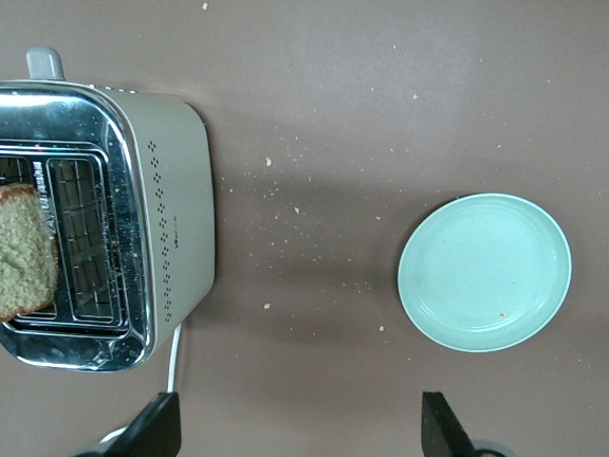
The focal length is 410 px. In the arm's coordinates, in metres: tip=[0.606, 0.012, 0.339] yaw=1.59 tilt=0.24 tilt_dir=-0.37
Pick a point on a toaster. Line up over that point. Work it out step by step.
Toaster: at (103, 225)
Spot straight below the gripper: (346, 208)
Error right in the image ≈ -0.187 m
Error up in the image ≈ 0.027 m (as if seen from straight overhead; perspective puts the point's pixel below the landing spot)
Image right, in the arm's axes = (cos(yaw), sin(yaw)) = (cos(1.59), sin(1.59)) = (-0.019, 1.000)
Image up, in the arm's axes = (-sin(yaw), cos(yaw)) = (-1.000, -0.019)
Move = error right × image right + error up × image up = -0.187 × (-0.019, 1.000) + 0.027 × (-1.000, -0.019) = (-0.023, -0.188) m
Goal = tip + move = (0.606, 0.012) + (-0.023, -0.188) = (0.583, -0.176) m
Length of the move = √((-0.023)² + (-0.188)²) = 0.189 m
Lined up already (within 0.02 m)? 0.189 ≥ 0.02, so no
